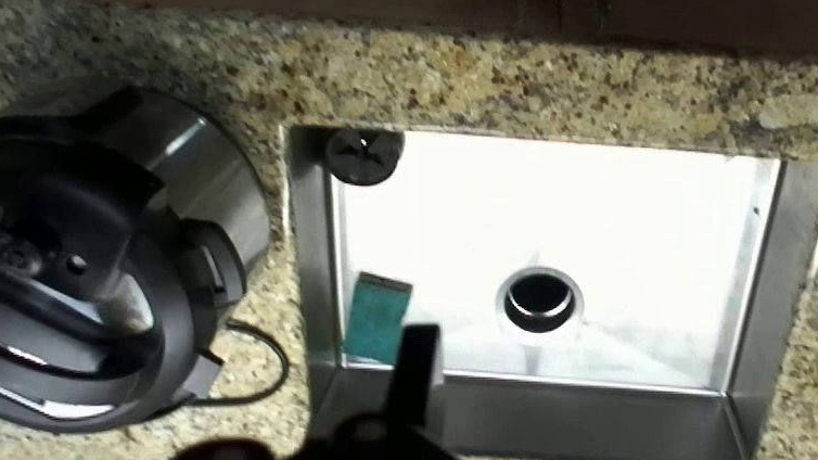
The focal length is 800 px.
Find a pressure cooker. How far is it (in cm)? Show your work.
Location: (72, 251)
Edges: (14, 105), (145, 420)
Apparent size = √((145 - 14)² + (420 - 105)²) = 341 px
True size ≈ 23.7 cm
Distance from the camera = focal length · true size / apparent size = 800 · 23.7 / 341 = 55.6 cm
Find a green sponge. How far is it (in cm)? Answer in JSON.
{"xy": [381, 299], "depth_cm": 96.0}
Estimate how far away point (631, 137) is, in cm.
71.3
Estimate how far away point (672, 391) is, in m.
1.054
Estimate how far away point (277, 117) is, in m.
0.697
